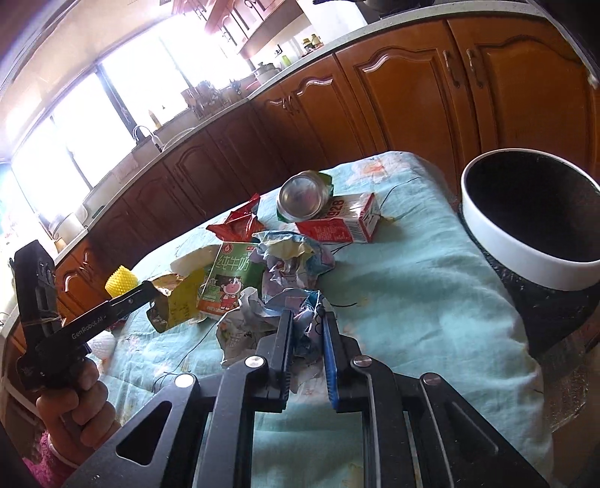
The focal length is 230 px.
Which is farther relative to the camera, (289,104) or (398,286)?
(289,104)

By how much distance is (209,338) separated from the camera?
0.748 feet

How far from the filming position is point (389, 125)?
0.686 metres

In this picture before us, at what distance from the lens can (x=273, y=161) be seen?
1.462m

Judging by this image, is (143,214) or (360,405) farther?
(143,214)

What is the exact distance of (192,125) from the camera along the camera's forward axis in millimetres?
1400

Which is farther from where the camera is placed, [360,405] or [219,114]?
[219,114]

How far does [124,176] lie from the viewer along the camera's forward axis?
131.1 cm

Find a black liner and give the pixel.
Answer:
[533, 218]

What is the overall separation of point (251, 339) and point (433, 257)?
0.481 ft

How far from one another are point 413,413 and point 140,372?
334 mm

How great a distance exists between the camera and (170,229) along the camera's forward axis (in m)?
1.302

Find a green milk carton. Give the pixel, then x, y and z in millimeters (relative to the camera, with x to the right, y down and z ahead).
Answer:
[231, 282], at (-70, 24, 211)

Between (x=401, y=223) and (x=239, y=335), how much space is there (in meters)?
0.177

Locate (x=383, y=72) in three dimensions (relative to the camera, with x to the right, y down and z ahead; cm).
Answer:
(24.8, -58.3, 52.2)

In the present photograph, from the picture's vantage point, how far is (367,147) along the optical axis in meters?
0.859

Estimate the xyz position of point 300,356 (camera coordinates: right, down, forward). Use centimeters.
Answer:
(-0.2, 5.2, 11.3)

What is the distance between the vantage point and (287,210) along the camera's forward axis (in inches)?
9.13

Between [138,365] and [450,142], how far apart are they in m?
0.911
